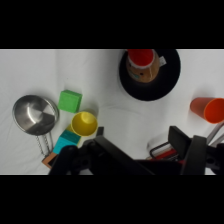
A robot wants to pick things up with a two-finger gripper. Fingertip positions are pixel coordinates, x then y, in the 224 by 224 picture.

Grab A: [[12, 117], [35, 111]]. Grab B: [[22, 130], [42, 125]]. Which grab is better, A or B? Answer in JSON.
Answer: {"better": "A", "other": "slips"}

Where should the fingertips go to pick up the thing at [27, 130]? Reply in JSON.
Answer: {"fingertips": [[39, 114], [48, 136]]}

